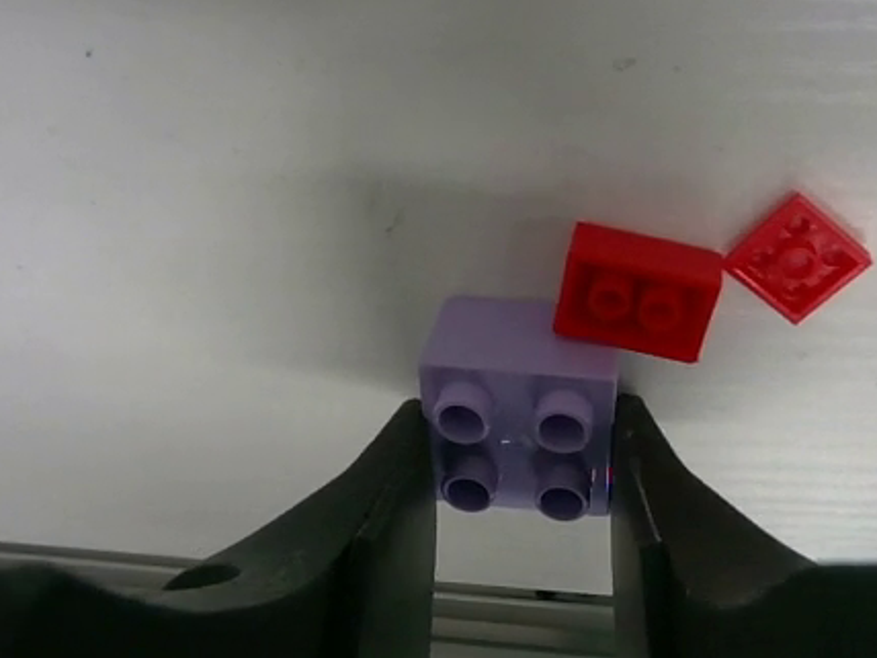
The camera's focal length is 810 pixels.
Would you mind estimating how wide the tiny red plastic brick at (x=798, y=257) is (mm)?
16 mm
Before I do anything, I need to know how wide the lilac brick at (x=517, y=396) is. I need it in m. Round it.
0.03 m
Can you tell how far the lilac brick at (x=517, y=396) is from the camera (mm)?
130 mm
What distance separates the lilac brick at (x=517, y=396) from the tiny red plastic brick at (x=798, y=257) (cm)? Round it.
5 cm
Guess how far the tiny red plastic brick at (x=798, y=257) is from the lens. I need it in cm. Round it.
13 cm
